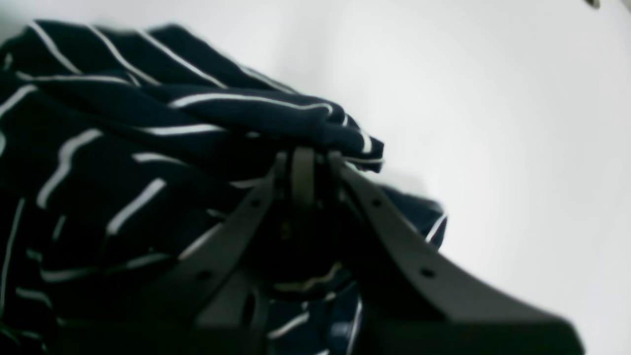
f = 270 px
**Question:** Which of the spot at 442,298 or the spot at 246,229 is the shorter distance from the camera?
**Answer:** The spot at 442,298.

